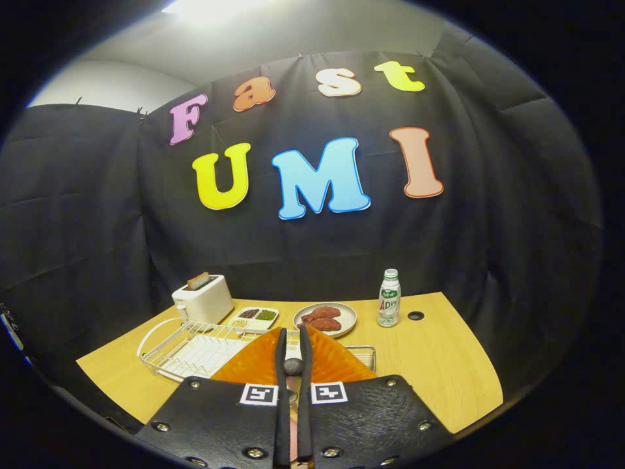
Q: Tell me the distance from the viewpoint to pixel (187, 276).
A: roughly 92.2 cm
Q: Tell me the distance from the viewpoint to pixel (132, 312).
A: roughly 72.9 cm
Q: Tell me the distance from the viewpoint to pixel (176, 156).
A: roughly 85.2 cm
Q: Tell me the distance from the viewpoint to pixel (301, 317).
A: roughly 63.5 cm
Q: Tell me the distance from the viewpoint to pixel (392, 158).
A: roughly 66.5 cm
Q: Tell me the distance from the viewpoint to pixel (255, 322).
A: roughly 62.4 cm
